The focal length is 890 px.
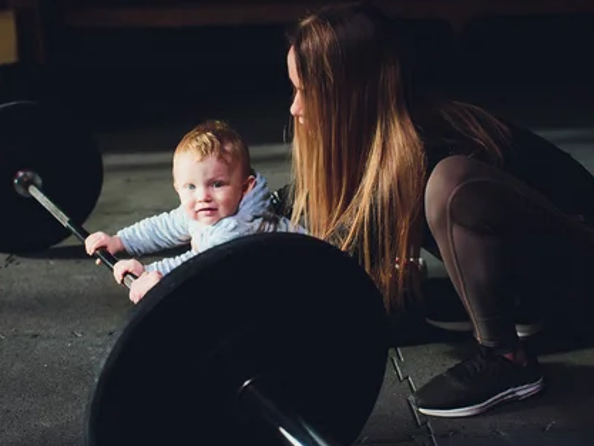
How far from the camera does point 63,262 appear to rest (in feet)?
6.87

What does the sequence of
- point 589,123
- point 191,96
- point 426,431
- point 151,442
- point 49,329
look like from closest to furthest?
point 151,442 → point 426,431 → point 49,329 → point 589,123 → point 191,96

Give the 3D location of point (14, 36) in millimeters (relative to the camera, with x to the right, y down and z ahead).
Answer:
(-1442, -954, 4524)

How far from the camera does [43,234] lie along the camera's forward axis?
6.95ft

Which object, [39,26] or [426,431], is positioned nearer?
[426,431]

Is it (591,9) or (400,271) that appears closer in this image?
(400,271)

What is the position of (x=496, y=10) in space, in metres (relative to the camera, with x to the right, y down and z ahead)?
(1.24, -1.32, 5.52)

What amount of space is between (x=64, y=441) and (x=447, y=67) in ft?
14.6

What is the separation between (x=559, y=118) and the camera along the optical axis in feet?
13.0

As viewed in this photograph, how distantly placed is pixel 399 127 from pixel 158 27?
14.2 ft

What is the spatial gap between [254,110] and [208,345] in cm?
359

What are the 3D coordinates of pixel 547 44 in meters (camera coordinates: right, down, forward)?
(1.53, -1.09, 5.41)

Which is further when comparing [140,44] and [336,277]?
[140,44]

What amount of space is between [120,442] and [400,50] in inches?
26.1

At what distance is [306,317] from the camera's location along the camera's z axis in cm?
99

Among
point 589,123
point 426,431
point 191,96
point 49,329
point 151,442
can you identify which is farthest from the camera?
point 191,96

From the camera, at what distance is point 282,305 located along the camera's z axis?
3.18ft

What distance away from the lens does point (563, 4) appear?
5.53 metres

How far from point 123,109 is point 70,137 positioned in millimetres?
2486

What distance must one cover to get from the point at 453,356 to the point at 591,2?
456 cm

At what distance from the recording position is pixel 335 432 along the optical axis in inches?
42.3

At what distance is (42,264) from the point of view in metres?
2.09

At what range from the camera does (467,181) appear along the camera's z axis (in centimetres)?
124
